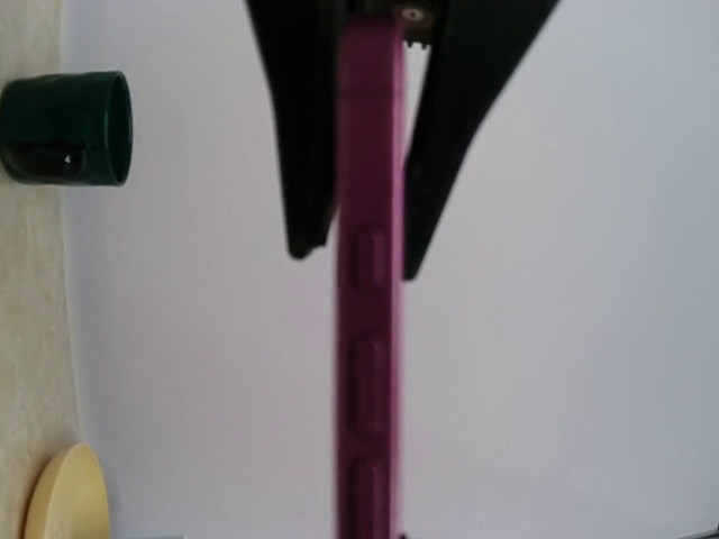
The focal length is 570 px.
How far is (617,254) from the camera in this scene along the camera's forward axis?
682 mm

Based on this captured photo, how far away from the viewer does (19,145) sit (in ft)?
1.21

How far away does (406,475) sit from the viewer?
0.69 m

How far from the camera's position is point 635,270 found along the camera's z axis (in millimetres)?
691

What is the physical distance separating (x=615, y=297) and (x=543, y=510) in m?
0.31

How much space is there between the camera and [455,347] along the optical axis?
26.18 inches

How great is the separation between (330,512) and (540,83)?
57.2cm

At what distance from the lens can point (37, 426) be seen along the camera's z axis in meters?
0.44

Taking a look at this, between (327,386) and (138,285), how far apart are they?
0.24 meters

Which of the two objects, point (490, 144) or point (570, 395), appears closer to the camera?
point (490, 144)

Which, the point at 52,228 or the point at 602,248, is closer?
the point at 52,228

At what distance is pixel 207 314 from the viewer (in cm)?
60.4

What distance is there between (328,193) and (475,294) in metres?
0.58

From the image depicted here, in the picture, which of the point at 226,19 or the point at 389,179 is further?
the point at 226,19

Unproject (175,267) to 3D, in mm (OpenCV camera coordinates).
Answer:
(-188, -2, 589)

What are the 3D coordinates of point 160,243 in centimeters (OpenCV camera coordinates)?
(-20.2, -2.8, 58.1)

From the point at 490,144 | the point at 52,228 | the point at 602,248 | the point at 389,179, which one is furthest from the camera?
the point at 602,248

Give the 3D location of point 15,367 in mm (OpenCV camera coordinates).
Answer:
(-263, 76, 402)

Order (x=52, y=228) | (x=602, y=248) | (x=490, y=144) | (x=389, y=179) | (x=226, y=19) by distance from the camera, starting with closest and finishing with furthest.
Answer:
1. (x=389, y=179)
2. (x=52, y=228)
3. (x=226, y=19)
4. (x=490, y=144)
5. (x=602, y=248)

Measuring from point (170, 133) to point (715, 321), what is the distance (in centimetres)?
75.1

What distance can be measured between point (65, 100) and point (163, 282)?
0.834ft

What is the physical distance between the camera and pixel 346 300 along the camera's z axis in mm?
67

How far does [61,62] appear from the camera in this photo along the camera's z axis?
1.698 feet
